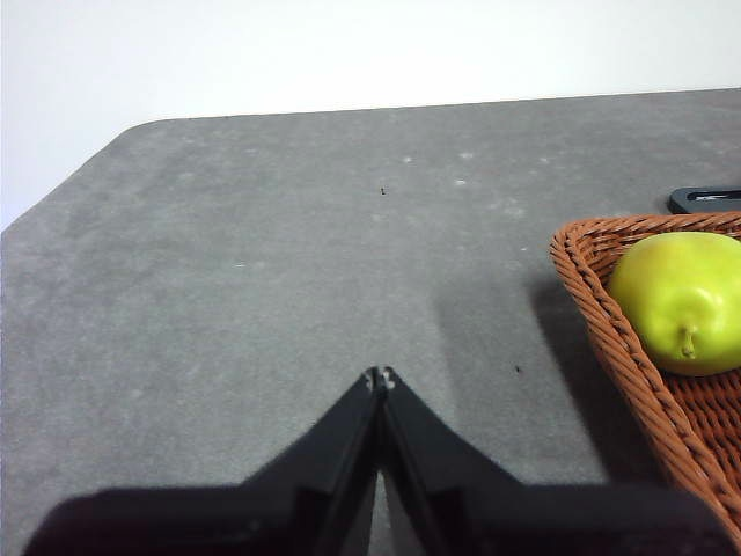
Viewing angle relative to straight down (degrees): 56
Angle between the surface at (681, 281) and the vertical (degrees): 57
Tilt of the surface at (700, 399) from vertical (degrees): 84
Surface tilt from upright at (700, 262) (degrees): 77
